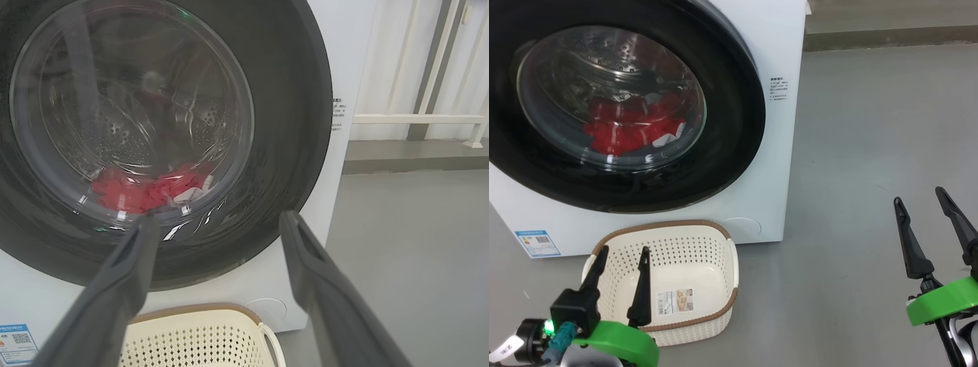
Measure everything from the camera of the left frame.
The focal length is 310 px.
How much deeper does point 415,51 sit in the image than point 177,256? Give it in millimetres. Roughly is fine. Number only. 753
Please report the distance between the lens and point 333,242. Give it in millimetres. Roughly is fine. Number only. 865
i need the depth for the clothes near 148,190
Give it in millimetres. Roughly is fine. Number only. 456
